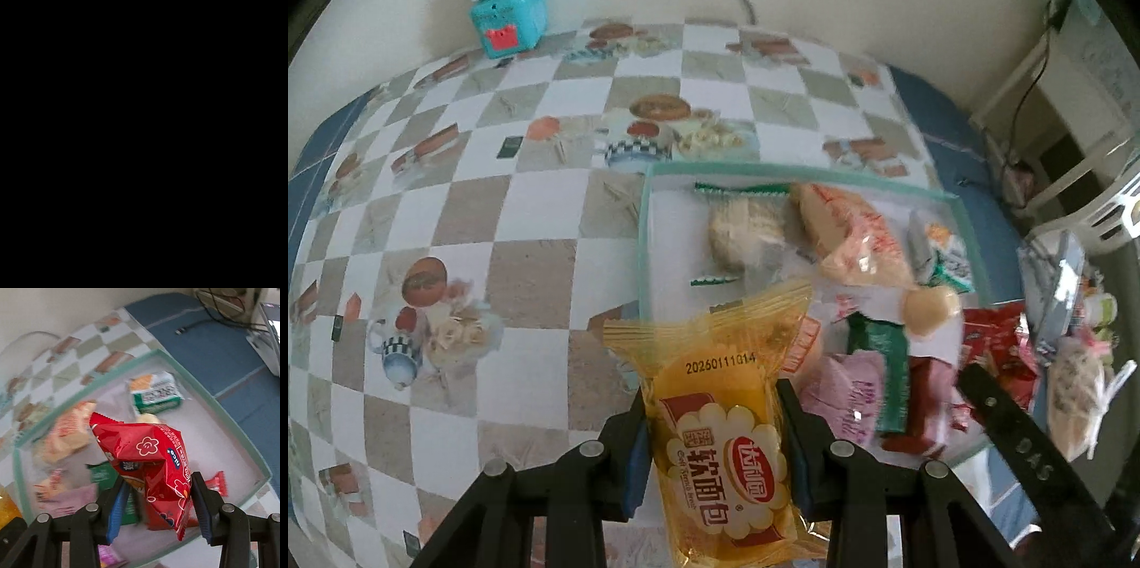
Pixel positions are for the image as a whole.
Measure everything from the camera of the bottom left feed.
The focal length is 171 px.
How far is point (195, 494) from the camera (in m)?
0.092
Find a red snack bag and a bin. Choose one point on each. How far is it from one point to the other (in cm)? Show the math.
Red snack bag: at (152, 465), depth ≈ 8.9 cm
Bin: at (215, 438), depth ≈ 19.5 cm
Gap across the image ≈ 7.1 cm
Depth gap = 19.5 - 8.9 = 10.6 cm
Straight-line distance = √(gap across the image² + depth gap²) = √(7.1² + 10.6²) = 12.8 cm
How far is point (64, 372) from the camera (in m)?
0.294
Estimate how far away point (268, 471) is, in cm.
14.2
